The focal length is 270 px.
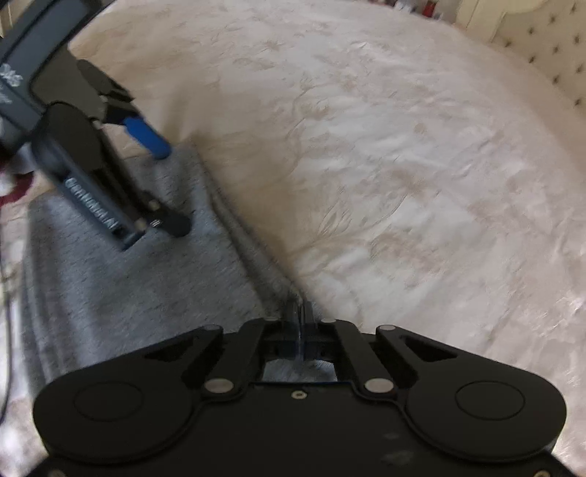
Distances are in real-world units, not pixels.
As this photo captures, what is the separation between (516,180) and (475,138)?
0.080m

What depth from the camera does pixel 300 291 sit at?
0.161 metres

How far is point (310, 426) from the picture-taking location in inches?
1.81

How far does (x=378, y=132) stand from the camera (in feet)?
0.844

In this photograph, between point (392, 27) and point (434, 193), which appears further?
point (392, 27)

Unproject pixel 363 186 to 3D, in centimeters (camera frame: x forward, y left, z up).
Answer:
(21.3, -5.2, 4.8)

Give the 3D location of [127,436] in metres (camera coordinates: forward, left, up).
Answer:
(0.035, 0.033, -0.036)

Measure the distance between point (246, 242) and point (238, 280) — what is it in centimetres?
2.6

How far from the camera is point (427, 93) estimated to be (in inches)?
13.44

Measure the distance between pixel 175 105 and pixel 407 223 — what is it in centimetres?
26.5

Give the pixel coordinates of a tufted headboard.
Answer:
[549,44]

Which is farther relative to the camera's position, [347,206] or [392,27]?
[392,27]

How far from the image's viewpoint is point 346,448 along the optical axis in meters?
0.040

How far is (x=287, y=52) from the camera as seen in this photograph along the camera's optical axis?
351 mm

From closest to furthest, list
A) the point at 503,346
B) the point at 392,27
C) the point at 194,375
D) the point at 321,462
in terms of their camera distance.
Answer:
1. the point at 321,462
2. the point at 194,375
3. the point at 503,346
4. the point at 392,27

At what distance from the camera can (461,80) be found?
0.417 meters

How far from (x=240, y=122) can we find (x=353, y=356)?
0.238 m

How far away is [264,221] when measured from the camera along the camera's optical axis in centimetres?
18.4
